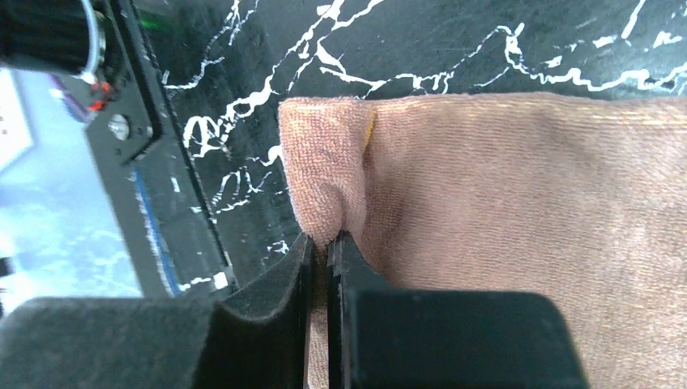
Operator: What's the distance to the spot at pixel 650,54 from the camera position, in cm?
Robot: roughly 11 centimetres
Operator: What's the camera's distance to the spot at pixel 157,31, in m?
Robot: roughly 0.24 metres
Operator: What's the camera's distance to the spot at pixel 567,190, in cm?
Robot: roughly 12 centimetres
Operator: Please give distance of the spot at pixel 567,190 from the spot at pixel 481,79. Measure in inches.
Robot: roughly 2 inches
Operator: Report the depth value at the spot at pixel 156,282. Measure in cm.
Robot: roughly 30 centimetres
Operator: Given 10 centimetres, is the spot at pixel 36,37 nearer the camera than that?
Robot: nope
